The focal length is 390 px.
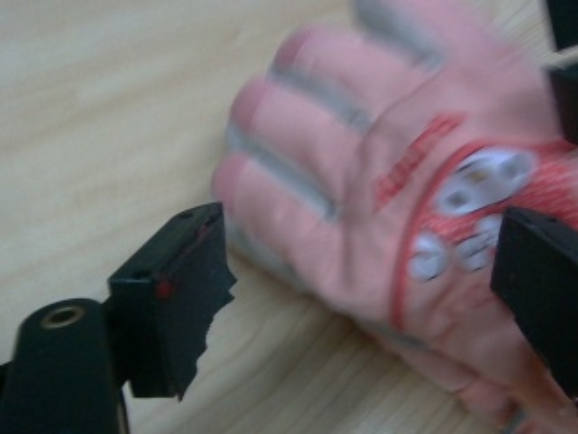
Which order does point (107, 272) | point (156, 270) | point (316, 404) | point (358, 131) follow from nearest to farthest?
point (156, 270)
point (358, 131)
point (316, 404)
point (107, 272)

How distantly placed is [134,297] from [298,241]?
0.194 ft

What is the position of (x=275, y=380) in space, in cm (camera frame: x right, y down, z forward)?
(-0.5, 6.2, 14.8)

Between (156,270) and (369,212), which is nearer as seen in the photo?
(156,270)

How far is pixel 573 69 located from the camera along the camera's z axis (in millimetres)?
80

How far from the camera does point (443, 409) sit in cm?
14.6

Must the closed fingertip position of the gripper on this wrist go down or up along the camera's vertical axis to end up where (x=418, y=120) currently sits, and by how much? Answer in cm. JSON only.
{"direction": "up", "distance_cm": 3.4}

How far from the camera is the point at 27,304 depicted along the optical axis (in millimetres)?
158

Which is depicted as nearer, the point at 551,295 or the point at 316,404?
the point at 551,295

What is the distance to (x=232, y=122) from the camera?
0.149 m

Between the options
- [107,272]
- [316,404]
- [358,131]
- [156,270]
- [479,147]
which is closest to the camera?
[156,270]

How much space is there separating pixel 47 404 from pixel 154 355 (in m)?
0.020

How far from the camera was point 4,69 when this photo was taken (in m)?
0.217

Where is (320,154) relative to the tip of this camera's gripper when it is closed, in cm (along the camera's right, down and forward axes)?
(-1.0, -2.7, 0.7)

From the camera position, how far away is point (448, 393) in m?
0.148

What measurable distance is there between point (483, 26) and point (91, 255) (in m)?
0.166

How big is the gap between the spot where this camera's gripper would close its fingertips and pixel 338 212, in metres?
0.011

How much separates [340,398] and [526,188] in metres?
0.102

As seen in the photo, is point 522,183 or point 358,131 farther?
point 358,131

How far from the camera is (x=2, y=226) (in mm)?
174

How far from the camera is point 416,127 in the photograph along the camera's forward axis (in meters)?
0.103

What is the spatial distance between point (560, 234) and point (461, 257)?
31mm

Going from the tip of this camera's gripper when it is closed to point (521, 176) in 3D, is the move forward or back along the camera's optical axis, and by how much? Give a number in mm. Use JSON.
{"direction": "back", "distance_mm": 26}

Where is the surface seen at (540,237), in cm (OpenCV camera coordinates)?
(5.0, 0.4, 7.3)

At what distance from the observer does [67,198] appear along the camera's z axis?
7.16 inches

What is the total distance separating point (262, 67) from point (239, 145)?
10.9 cm

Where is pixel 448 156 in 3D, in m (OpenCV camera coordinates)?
(0.042, -0.016, 0.098)
